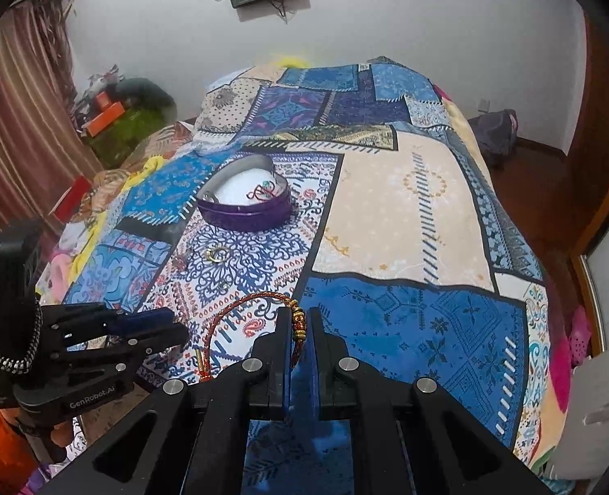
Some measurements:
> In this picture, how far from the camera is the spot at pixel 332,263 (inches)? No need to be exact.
around 8 inches
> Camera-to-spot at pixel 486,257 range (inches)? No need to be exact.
around 8 inches
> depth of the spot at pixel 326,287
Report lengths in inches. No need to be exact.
around 7 inches
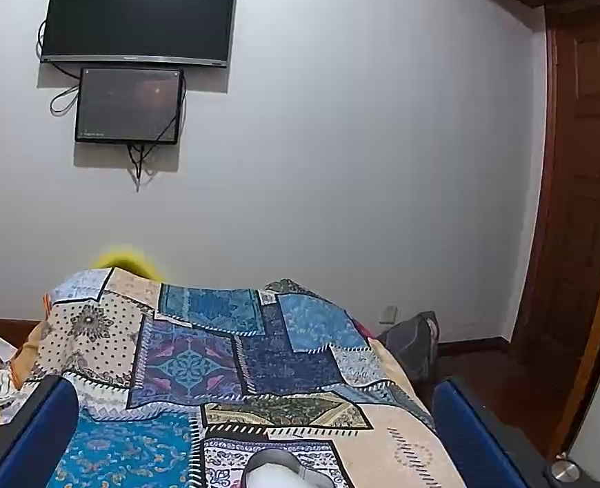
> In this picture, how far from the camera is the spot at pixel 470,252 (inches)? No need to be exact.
around 82 inches
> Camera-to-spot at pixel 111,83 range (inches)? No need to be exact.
around 53 inches
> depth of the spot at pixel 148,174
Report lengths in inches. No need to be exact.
around 60 inches
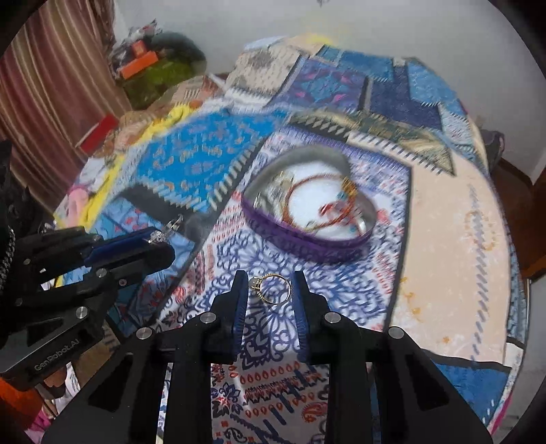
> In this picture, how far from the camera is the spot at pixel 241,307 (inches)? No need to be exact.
around 4 inches
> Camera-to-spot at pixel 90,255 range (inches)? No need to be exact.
around 4 inches
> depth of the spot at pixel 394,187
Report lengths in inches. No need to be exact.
around 7 inches
